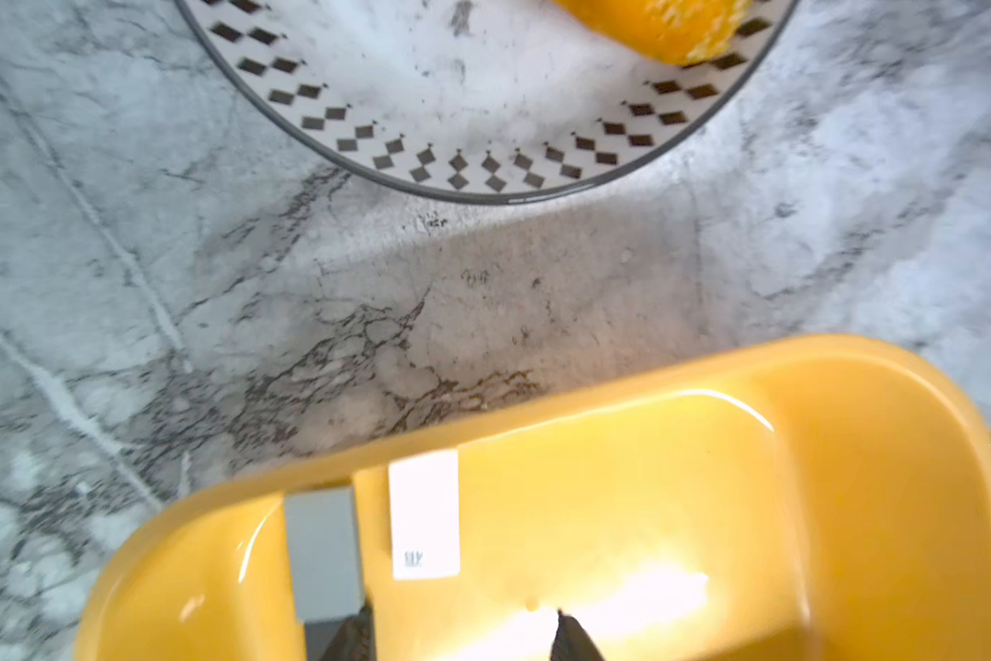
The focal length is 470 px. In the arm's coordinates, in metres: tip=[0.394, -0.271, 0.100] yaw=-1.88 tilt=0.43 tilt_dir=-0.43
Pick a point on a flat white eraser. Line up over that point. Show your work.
Flat white eraser: pixel (422, 511)
Where the gripper would land: (440, 515)
Error right in the picture ≈ -0.007 m
Error up in the picture ≈ 0.001 m
Picture right, in the arm's axes = (cos(yaw), sin(yaw)) = (cos(-1.88), sin(-1.88)) = (-0.304, -0.953)
Picture up, in the arm's axes = (-sin(yaw), cos(yaw)) = (0.953, -0.304)
Move = error right · picture right + error up · picture up = -0.007 · (-0.304, -0.953) + 0.001 · (0.953, -0.304) = (0.003, 0.006) m
New position = tip + move = (0.394, -0.271) + (0.003, 0.006) = (0.397, -0.265) m
Length of the move = √(0.003² + 0.006²) = 0.007 m
Already lined up (within 0.02 m)? 0.007 < 0.02, so yes
